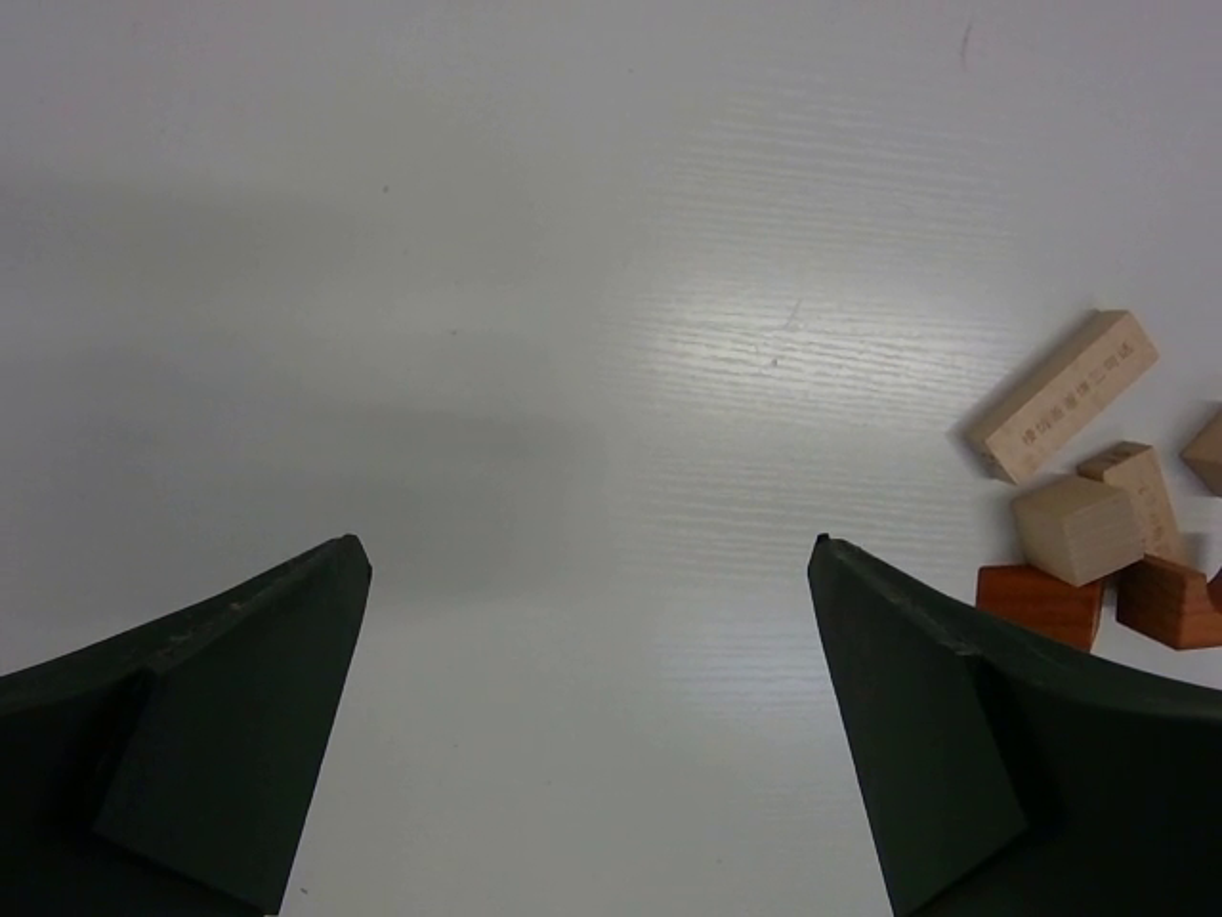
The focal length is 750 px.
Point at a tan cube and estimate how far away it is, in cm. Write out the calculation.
Position in the image: (1079, 533)
Edges: (1061, 481), (1097, 577)
Span in pixels = √((1097 - 1061)² + (577 - 481)²) = 103 px
True span ≈ 3.9 cm
Depth = focal length × true span / span in pixels = 750 × 3.9 / 103 = 28.4 cm
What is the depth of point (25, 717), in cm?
6.5
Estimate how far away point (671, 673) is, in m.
0.30
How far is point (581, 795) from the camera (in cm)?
30.3
